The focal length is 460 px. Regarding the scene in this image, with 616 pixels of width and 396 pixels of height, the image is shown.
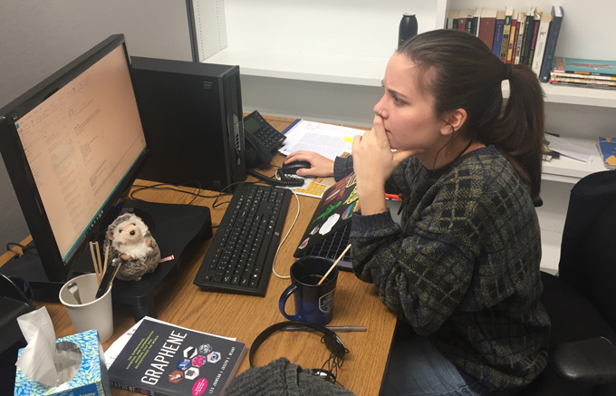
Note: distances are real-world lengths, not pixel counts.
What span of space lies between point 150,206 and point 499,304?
84 centimetres

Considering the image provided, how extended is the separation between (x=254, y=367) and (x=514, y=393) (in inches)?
23.1

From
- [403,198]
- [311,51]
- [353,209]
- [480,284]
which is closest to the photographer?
[480,284]

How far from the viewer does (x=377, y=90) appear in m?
2.16

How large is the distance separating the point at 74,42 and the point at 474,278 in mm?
1230

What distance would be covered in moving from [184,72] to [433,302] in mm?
851

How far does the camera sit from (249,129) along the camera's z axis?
1571mm

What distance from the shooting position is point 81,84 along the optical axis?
0.85 metres

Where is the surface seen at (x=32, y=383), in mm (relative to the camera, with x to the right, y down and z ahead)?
(-371, 249, 613)

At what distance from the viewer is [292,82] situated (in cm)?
227

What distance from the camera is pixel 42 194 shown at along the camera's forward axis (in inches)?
28.3

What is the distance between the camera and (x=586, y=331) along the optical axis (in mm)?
1146

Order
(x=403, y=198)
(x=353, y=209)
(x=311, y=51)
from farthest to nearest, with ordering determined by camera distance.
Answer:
(x=311, y=51), (x=403, y=198), (x=353, y=209)

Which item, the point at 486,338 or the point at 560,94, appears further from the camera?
the point at 560,94

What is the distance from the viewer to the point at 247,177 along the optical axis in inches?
57.4

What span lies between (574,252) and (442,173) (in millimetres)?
558

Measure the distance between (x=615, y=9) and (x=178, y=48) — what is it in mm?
1736

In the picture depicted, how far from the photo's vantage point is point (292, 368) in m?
0.72

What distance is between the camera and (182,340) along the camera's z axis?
0.81 meters

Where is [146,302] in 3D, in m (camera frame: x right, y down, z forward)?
(-0.31, 0.20, 0.87)

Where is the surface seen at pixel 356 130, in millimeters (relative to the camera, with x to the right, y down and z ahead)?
(186, -261, 1749)

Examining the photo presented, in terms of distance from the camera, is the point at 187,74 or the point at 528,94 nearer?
the point at 528,94

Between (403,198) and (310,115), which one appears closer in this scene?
(403,198)
